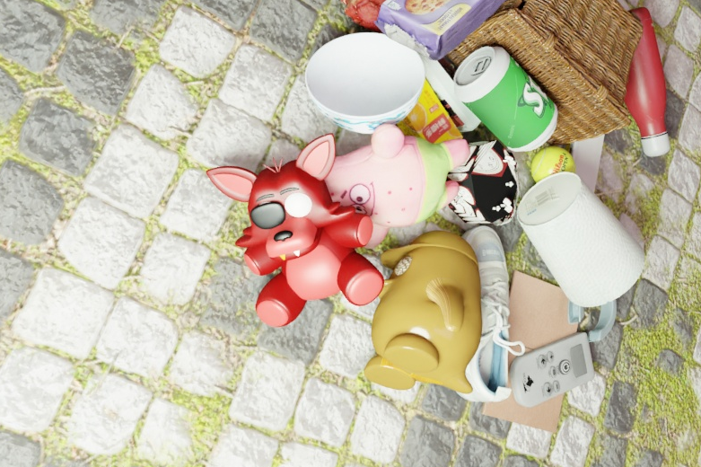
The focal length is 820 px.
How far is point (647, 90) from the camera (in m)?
1.300
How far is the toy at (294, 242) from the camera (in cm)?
94.6
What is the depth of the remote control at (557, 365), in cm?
121.2
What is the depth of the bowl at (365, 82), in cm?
101.7
